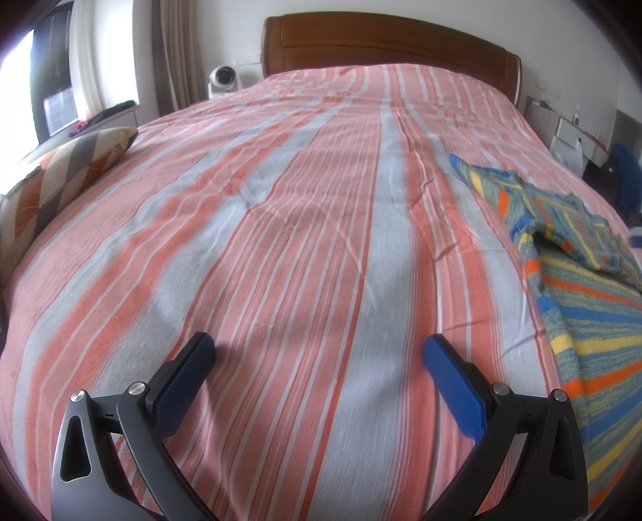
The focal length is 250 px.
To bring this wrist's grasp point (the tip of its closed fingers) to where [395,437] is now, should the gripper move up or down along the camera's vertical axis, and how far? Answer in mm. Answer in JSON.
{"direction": "down", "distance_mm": 28}

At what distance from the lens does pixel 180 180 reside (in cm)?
20.8

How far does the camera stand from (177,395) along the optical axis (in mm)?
63

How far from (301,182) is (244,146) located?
0.419 feet

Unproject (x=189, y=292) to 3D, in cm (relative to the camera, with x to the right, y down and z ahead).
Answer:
(-6.6, 1.5, 11.5)

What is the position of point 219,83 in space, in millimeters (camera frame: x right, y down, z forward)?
(-755, -1377, 1404)

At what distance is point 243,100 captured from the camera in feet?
1.99

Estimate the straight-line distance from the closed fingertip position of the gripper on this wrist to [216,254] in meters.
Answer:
0.07

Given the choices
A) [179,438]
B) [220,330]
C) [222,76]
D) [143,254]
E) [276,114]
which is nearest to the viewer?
[179,438]

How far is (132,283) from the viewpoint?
0.380 ft

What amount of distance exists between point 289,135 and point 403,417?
32.1 centimetres

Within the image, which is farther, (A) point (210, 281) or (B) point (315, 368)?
(A) point (210, 281)

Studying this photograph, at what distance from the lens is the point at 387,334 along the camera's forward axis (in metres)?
0.10

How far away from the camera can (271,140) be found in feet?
0.91

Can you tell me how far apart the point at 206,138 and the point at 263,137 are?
100mm

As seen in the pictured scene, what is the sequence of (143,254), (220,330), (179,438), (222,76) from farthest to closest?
1. (222,76)
2. (143,254)
3. (220,330)
4. (179,438)

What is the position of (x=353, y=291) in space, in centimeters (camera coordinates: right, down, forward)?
(1.7, 1.3, 11.7)

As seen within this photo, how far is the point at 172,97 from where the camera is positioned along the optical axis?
4.620 feet

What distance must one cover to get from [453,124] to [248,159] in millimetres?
562

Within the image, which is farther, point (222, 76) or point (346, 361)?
point (222, 76)

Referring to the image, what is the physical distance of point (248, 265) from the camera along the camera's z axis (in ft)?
0.42

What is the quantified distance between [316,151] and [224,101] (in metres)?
0.61

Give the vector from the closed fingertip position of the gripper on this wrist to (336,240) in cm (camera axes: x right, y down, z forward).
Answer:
(1.1, -4.8, 1.3)

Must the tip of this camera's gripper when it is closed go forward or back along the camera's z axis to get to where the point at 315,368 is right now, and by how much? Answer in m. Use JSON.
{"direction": "back", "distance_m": 0.040}

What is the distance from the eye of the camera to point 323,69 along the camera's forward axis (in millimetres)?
1184

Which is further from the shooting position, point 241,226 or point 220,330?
point 241,226

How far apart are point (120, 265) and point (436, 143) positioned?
41.0 centimetres
